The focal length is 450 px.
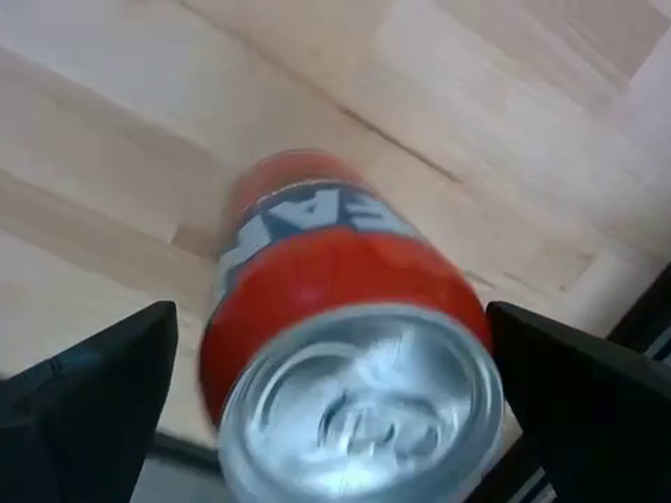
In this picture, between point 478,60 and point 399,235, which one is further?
point 478,60

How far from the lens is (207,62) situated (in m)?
0.167

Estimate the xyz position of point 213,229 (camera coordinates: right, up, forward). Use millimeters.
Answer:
(-53, 9, 192)

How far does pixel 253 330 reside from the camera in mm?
79

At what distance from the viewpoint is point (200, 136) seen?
0.177 meters

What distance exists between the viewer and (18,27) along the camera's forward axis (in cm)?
15.3

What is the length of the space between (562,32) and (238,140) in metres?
0.133

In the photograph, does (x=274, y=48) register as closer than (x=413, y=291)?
No

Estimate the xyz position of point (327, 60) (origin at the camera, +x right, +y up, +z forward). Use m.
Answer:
(-0.003, 0.073, 0.173)

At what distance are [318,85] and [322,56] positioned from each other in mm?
11

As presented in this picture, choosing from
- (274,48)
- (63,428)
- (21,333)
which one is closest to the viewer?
(63,428)

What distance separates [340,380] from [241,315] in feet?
0.070

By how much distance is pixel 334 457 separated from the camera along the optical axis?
0.286 ft

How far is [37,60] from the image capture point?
0.158 m

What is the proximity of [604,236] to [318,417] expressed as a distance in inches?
7.41

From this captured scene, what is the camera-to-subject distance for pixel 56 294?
0.633ft

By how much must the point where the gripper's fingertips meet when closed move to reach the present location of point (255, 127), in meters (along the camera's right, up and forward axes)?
(-0.034, 0.067, 0.068)

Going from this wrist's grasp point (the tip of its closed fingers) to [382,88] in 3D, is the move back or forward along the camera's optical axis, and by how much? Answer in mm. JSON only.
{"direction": "forward", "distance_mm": 70}

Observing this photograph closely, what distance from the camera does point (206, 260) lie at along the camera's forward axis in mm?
197

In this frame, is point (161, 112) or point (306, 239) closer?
point (306, 239)

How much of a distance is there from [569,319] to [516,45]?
13.3cm

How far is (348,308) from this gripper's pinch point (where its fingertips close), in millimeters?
35

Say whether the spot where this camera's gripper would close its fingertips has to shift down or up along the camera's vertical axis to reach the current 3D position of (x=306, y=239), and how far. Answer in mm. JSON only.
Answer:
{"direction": "up", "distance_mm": 20}

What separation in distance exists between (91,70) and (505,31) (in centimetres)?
15.8

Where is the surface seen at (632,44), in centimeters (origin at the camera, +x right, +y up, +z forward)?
(11.7, 8.2, 18.6)

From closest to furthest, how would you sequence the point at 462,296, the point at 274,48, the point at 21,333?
the point at 462,296, the point at 274,48, the point at 21,333

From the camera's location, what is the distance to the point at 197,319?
208 millimetres
